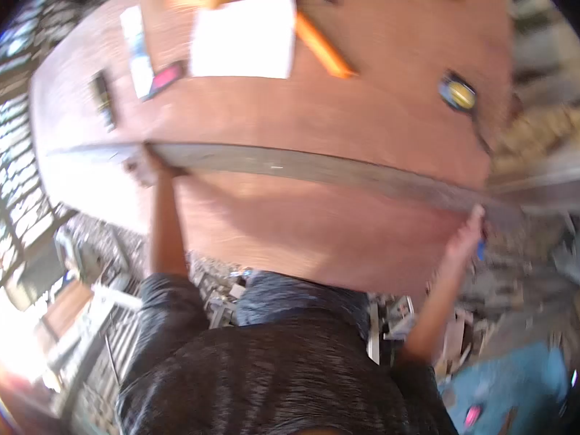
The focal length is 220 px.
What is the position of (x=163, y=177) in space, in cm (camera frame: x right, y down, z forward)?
(-27.7, -8.9, 42.7)

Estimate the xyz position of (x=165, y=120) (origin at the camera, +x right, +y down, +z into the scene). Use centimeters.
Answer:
(-27.2, -21.3, 39.6)

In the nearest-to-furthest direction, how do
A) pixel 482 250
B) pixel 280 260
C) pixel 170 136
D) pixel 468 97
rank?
pixel 468 97 < pixel 482 250 < pixel 170 136 < pixel 280 260

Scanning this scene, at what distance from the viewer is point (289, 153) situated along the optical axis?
39.6cm

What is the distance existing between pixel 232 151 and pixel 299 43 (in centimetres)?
23.9

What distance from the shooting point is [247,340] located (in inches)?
9.39

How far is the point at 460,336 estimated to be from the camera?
4.226ft

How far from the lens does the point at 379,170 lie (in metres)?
0.369

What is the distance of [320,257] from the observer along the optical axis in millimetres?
517

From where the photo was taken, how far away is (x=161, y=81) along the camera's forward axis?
0.352 meters

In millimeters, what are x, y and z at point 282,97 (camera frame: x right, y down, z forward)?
(-12, -208, 345)

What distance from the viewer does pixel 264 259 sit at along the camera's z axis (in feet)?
1.848

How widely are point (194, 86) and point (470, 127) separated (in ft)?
1.749

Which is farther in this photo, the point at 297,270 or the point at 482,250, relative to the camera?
the point at 297,270

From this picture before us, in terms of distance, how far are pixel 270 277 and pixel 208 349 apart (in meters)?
0.372

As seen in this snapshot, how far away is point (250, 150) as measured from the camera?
0.407 m

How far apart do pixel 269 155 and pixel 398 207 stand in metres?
0.267

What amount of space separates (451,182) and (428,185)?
49 millimetres

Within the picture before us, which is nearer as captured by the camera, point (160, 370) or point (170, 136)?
point (160, 370)

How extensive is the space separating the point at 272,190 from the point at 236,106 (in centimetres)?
18.2

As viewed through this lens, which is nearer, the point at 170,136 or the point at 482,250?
the point at 482,250

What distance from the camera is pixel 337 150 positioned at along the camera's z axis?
0.370 m

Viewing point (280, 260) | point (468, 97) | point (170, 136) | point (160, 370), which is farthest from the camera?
point (280, 260)
